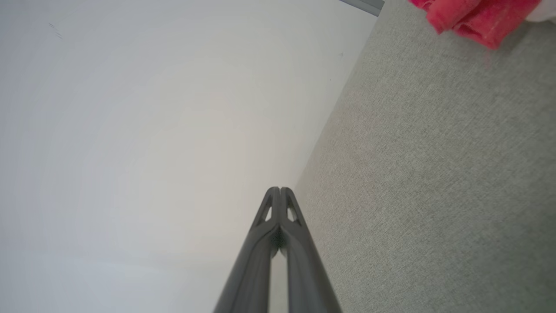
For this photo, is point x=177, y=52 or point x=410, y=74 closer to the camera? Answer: Point x=410, y=74
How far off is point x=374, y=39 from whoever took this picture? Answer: 293 mm
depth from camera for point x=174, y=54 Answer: 471 mm
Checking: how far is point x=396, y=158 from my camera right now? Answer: 191 mm
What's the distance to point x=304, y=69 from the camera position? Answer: 527 mm
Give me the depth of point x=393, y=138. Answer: 200 mm
